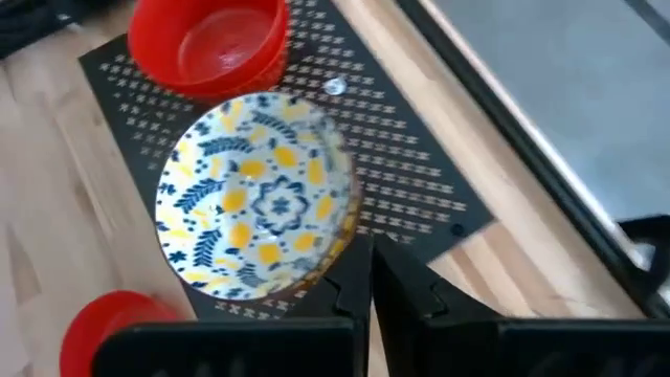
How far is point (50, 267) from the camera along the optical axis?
1.388 feet

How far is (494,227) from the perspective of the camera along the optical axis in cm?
40.6

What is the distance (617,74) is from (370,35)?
1413 mm

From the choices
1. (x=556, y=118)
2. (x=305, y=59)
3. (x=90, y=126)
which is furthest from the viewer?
(x=556, y=118)

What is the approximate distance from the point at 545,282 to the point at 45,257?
0.613m

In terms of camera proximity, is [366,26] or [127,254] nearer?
[127,254]

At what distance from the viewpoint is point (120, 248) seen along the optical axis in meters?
0.424

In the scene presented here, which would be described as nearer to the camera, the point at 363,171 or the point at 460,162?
the point at 363,171

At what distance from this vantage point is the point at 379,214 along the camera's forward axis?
264mm

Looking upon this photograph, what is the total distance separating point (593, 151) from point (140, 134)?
1.504 meters

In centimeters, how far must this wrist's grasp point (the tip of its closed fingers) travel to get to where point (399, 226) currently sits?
15.5

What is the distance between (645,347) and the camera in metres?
0.035

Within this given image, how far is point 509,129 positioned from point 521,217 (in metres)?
0.110

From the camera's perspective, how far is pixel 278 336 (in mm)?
35

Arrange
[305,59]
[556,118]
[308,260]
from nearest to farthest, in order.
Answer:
1. [308,260]
2. [305,59]
3. [556,118]

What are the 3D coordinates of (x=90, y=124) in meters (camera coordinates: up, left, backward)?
(0.093, 0.350, -0.468)

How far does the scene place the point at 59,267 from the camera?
1.386 feet

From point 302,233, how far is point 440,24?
0.387m

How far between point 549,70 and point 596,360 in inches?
65.06

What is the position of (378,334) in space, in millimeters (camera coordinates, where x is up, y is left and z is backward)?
(-163, -41, -383)

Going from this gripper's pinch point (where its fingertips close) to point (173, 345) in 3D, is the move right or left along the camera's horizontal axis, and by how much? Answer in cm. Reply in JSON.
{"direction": "left", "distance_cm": 2.8}

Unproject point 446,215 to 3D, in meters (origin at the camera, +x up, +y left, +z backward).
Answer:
(-0.019, -0.080, -0.260)

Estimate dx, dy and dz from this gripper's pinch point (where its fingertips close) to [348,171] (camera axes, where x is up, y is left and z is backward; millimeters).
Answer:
(30, 7, -88)

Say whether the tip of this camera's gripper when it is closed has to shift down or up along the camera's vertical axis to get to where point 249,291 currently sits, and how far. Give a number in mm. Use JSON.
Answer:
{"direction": "down", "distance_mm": 37}

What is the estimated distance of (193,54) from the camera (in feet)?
0.954

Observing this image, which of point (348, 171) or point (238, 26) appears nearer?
point (348, 171)

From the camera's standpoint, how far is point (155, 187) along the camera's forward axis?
27.9 cm
